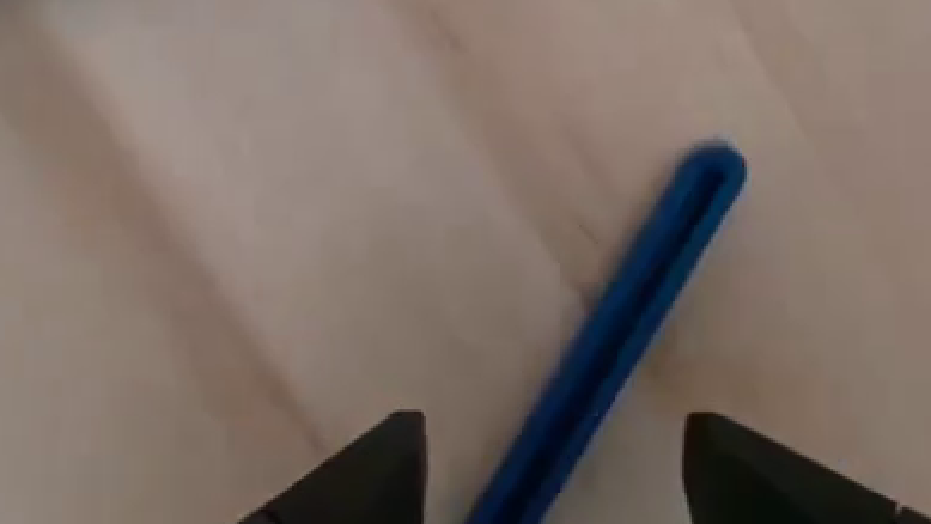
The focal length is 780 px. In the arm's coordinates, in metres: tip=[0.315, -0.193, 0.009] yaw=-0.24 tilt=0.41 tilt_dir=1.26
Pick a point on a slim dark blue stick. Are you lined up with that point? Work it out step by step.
Slim dark blue stick: at (692, 204)
Where the gripper would land: (551, 443)
Error right in the image ≈ 0.023 m
Error up in the image ≈ 0.037 m
Image right, in the arm's axes = (cos(yaw), sin(yaw)) = (cos(-0.24), sin(-0.24)) = (0.971, -0.238)
Image up, in the arm's axes = (-sin(yaw), cos(yaw)) = (0.238, 0.971)
Move = error right * image right + error up * image up = 0.023 * (0.971, -0.238) + 0.037 * (0.238, 0.971) = (0.031, 0.030) m
Target = tip + move = (0.315, -0.193) + (0.031, 0.030) = (0.346, -0.163) m
Distance to move = sqrt(0.031^2 + 0.030^2) = 0.043 m
Lined up (within 0.02 m)? 0.043 >= 0.02, so no
